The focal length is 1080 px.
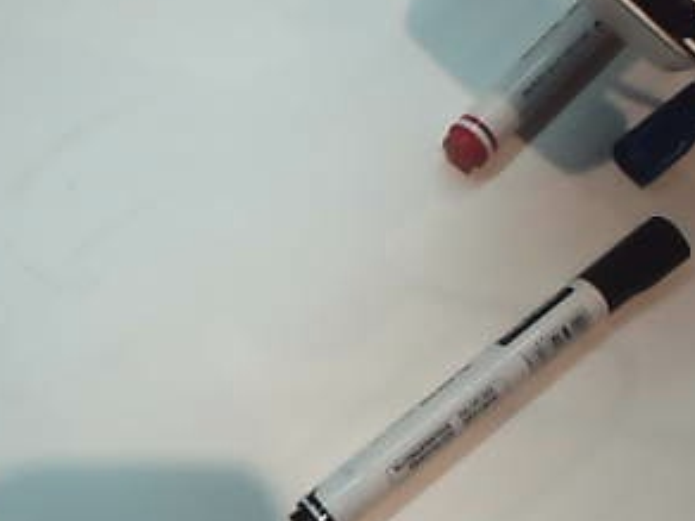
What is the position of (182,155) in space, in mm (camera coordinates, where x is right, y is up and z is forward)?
(-53, 33, 347)

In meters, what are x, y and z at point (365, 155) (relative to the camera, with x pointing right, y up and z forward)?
(0.006, 0.033, 0.349)

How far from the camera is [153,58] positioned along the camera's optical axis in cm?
35.8

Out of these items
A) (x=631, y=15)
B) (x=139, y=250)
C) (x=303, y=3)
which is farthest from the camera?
(x=303, y=3)

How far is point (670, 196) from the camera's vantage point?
1.142 ft

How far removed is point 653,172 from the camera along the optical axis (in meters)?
0.34

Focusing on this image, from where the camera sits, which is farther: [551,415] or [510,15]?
[510,15]

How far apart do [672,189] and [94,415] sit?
192mm

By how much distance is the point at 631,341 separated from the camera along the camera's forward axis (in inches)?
13.11

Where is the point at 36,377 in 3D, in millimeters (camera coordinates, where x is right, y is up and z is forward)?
(-95, -35, 323)

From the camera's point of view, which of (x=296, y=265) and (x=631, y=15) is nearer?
(x=631, y=15)

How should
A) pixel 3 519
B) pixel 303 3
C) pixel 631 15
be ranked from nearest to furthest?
pixel 631 15
pixel 3 519
pixel 303 3

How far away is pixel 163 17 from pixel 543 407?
0.576ft

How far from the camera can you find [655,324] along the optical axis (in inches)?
13.18

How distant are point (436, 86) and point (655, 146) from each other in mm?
70

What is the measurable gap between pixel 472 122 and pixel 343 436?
0.340ft

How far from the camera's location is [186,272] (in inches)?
13.20

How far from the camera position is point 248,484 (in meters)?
0.32

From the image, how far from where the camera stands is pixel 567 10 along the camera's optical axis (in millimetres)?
367

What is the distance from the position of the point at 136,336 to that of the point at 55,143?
69 mm

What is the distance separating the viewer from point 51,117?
350 millimetres

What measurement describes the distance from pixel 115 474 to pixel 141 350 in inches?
1.52

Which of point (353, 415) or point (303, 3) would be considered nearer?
point (353, 415)
